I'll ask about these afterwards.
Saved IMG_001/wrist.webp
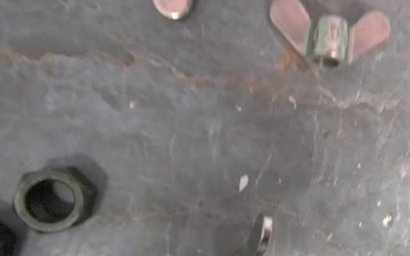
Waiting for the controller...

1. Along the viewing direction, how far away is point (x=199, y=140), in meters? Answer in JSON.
{"value_m": 0.138}
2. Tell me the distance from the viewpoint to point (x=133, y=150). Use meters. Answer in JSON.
{"value_m": 0.137}
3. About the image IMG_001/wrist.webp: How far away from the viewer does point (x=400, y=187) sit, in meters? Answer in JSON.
{"value_m": 0.138}
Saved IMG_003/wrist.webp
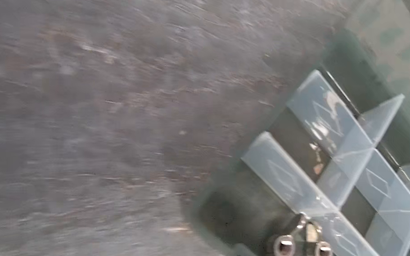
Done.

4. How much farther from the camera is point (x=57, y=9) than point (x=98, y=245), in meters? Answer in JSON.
{"value_m": 0.034}
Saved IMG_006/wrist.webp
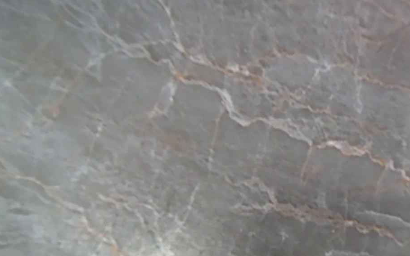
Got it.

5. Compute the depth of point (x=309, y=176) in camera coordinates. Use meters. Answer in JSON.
{"value_m": 0.087}
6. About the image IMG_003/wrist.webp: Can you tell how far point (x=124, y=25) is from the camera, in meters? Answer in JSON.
{"value_m": 0.249}
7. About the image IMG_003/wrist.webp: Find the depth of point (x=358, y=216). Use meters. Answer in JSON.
{"value_m": 0.254}
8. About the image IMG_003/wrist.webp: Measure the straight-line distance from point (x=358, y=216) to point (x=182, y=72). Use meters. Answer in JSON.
{"value_m": 0.193}
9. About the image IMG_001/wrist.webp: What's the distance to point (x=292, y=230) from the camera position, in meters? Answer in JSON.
{"value_m": 0.135}
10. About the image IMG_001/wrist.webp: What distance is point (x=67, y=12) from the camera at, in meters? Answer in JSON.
{"value_m": 0.141}
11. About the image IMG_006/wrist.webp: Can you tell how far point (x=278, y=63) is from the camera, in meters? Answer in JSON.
{"value_m": 0.091}
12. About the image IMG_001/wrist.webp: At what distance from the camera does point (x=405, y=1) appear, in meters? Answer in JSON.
{"value_m": 0.145}
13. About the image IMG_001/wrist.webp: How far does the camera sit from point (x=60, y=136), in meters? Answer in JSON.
{"value_m": 0.137}
